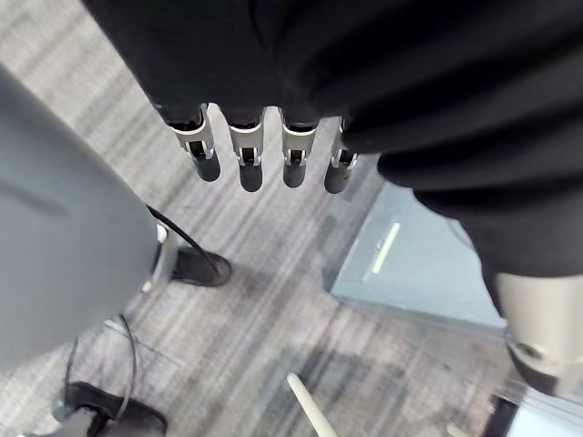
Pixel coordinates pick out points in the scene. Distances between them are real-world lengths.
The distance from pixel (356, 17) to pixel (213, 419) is 0.633m.
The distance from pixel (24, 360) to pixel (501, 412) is 0.902m.
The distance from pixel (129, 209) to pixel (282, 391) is 0.519m.
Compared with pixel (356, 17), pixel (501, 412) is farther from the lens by 0.616m.
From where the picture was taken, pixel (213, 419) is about 0.512m away.
